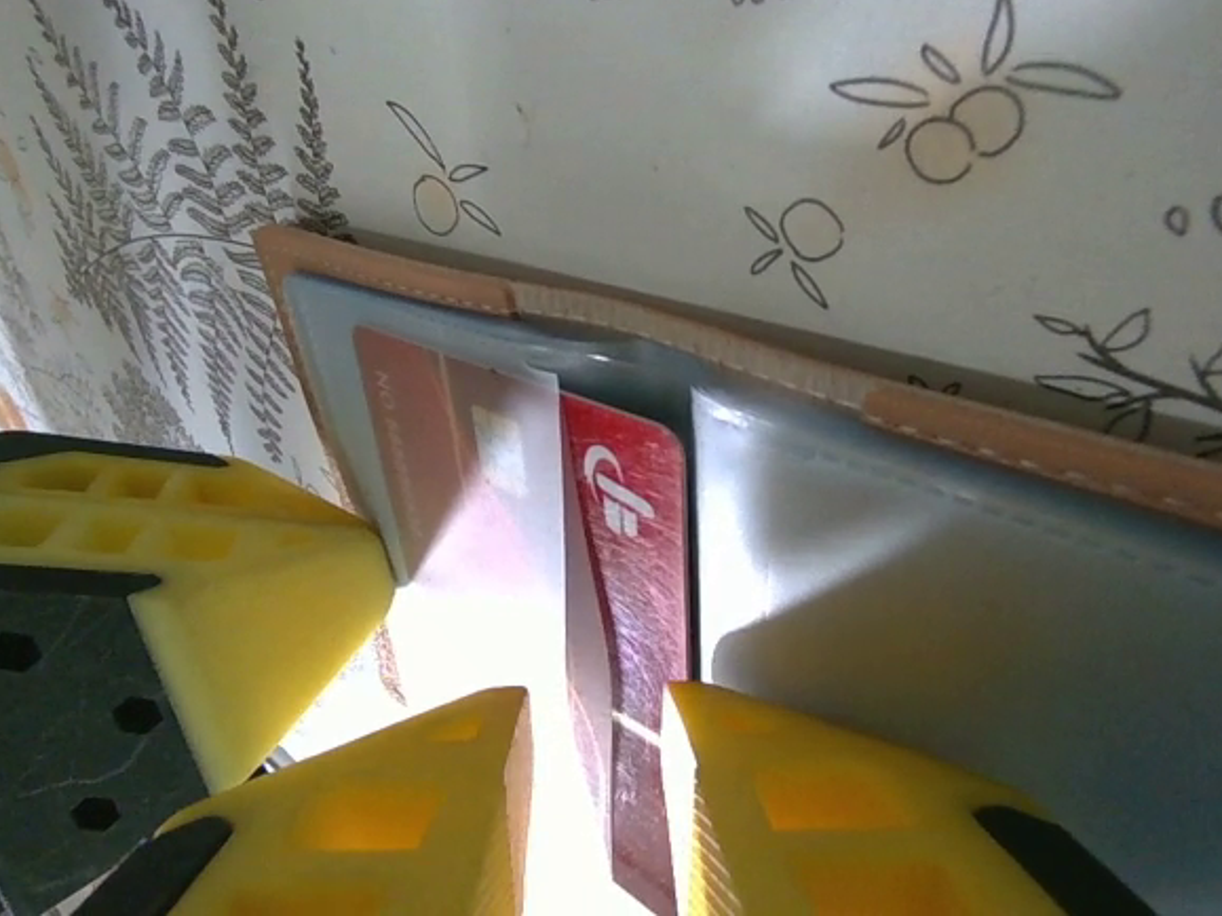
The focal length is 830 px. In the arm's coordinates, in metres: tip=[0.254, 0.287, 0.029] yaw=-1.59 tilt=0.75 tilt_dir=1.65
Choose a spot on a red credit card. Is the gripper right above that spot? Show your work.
Red credit card: pixel (627, 463)
Spot straight below the gripper: (664, 662)
Gap right in the image ≈ -0.007 m
Gap up in the image ≈ 0.027 m
Image right, in the arm's axes = (cos(yaw), sin(yaw)) = (cos(-1.59), sin(-1.59)) = (-0.019, -1.000)
Image up, in the arm's axes = (-sin(yaw), cos(yaw)) = (1.000, -0.019)
Move = gap right * image right + gap up * image up = -0.007 * (-0.019, -1.000) + 0.027 * (1.000, -0.019) = (0.027, 0.006) m
Goal = tip + move = (0.254, 0.287) + (0.027, 0.006) = (0.281, 0.293) m
Distance to move = sqrt(0.027^2 + 0.006^2) = 0.028 m
Lined up (within 0.02 m)? 0.028 >= 0.02, so no
